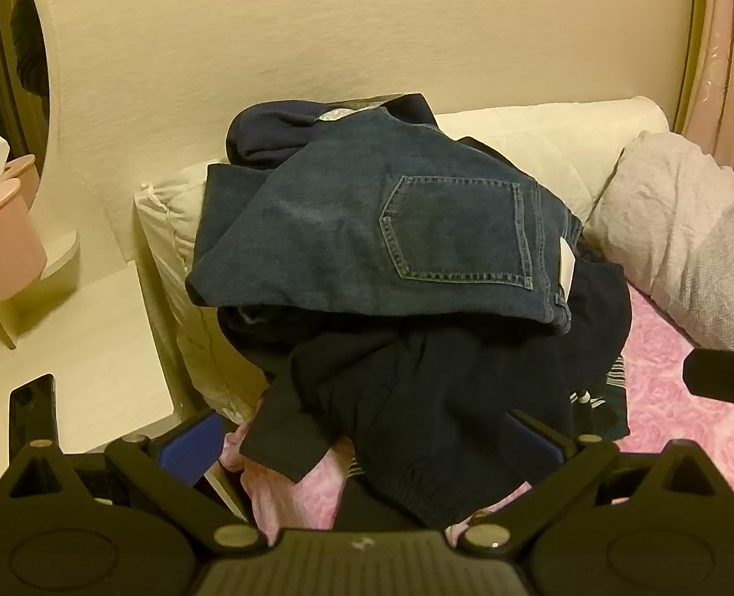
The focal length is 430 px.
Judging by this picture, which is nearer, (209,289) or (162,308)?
(209,289)

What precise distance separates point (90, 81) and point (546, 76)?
99.1 centimetres

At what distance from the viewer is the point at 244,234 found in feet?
1.525

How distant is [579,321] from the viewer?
0.554 meters

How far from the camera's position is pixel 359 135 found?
514 mm

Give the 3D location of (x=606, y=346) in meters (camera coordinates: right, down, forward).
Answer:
(0.377, 0.073, 0.594)

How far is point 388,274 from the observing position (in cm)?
48.1

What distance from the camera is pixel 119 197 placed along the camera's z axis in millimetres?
585

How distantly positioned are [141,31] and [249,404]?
0.637 meters

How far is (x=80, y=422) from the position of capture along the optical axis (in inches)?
16.41

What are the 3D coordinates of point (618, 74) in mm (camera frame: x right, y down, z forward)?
(795, -724, 1052)

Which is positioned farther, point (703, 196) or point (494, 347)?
point (703, 196)

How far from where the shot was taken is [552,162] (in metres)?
0.832

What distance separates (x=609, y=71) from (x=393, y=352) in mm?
1170

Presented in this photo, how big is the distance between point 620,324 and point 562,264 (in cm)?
22.8

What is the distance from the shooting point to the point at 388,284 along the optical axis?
1.581 ft

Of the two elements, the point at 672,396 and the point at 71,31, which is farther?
the point at 672,396

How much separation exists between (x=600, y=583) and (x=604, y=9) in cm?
136.9

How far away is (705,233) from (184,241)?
0.996 meters

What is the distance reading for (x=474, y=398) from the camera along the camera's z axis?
1.543 feet

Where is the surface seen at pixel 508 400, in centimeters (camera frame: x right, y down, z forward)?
(16.6, 11.9, 47.3)
